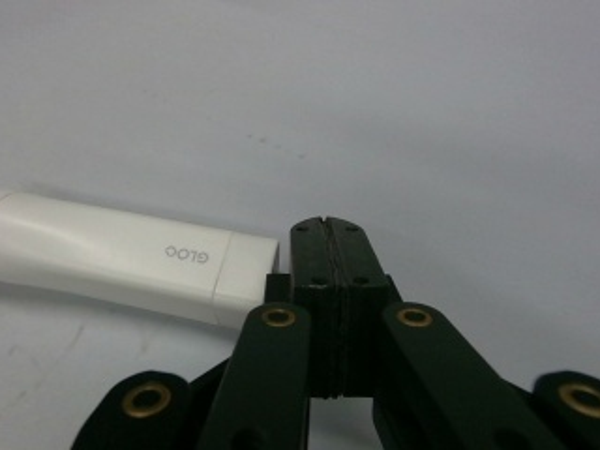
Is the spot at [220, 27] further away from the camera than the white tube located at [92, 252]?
Yes.
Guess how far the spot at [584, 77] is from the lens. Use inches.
6.1 in or so.
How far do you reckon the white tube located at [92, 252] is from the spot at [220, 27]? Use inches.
Best guess: 4.5 in.
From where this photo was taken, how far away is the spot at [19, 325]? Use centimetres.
Around 10.6 cm.
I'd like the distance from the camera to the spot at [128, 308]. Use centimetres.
The depth is 10.8 cm.
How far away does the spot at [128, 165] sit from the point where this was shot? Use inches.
I'd estimate 5.2 in.
